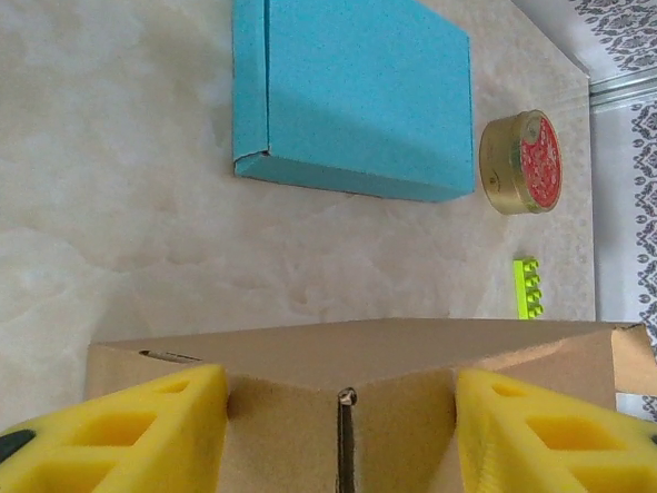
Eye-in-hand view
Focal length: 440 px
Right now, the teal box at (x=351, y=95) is 0.194 m from the gripper tips.
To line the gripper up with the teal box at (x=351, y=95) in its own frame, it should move 0.007 m right and 0.031 m up.
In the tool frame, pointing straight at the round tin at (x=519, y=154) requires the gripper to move down.
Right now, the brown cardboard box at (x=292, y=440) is 0.017 m from the gripper tips.
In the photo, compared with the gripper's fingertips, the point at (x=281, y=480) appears lower.
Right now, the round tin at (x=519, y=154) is 0.347 m from the gripper tips.
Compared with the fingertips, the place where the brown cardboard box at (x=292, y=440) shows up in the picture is lower.
